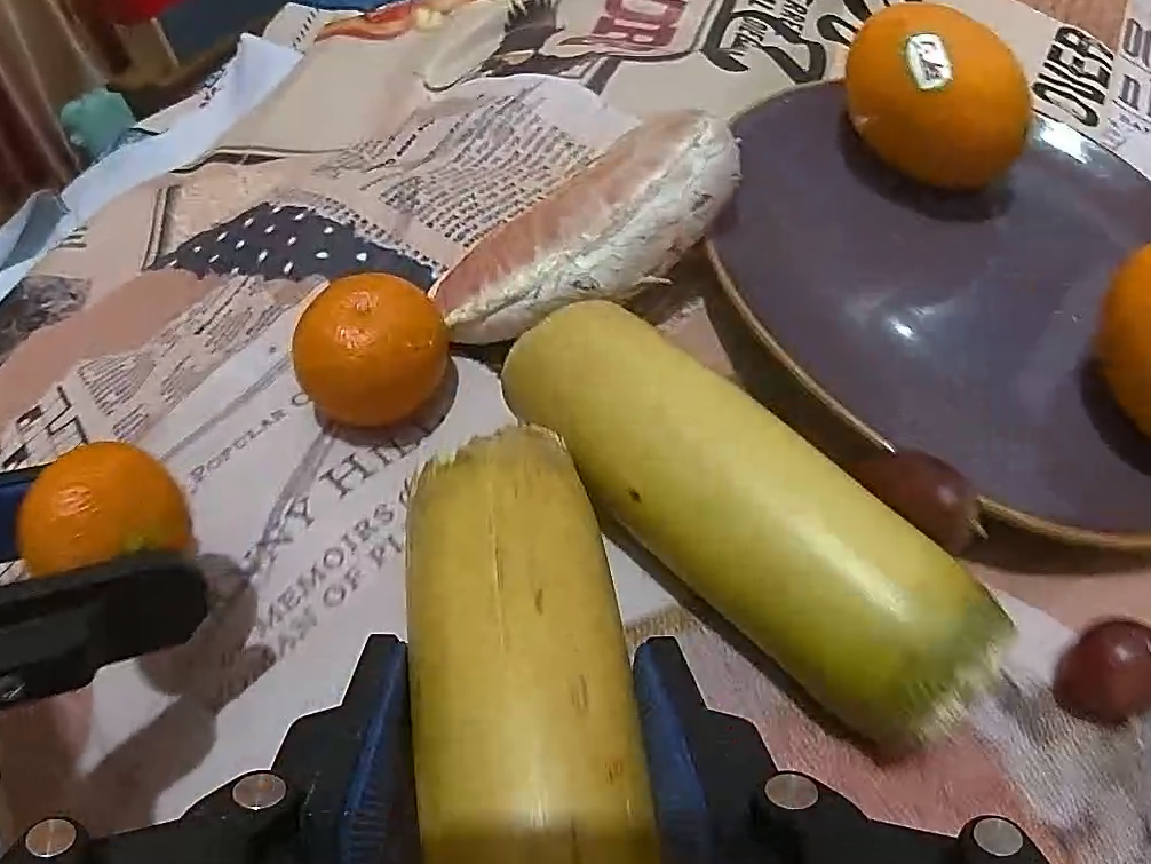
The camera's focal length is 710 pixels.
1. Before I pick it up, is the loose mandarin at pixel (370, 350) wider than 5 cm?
no
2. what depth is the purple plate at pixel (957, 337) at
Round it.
about 16 cm
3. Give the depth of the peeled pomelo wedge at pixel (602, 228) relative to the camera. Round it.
about 15 cm
